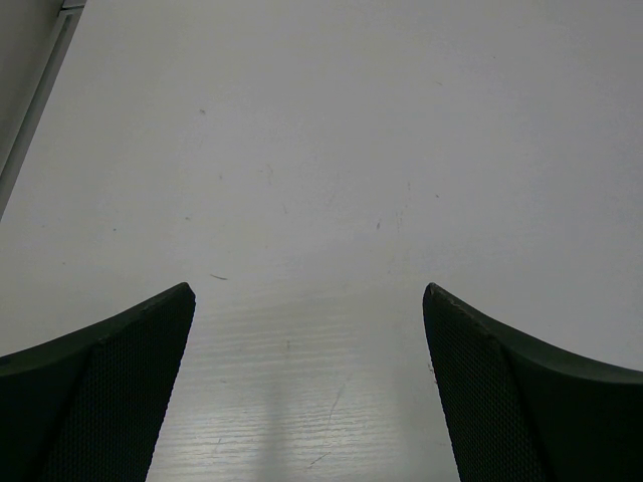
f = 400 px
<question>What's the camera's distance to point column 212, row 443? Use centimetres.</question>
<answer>21.1 centimetres</answer>
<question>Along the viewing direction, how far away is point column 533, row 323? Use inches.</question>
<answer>9.1 inches</answer>
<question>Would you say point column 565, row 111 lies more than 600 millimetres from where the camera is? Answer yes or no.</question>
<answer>no</answer>
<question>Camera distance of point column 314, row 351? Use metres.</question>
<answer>0.232 metres</answer>
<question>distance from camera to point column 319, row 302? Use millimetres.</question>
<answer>248 millimetres</answer>
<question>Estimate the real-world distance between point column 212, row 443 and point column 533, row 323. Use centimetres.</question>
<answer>19.5 centimetres</answer>
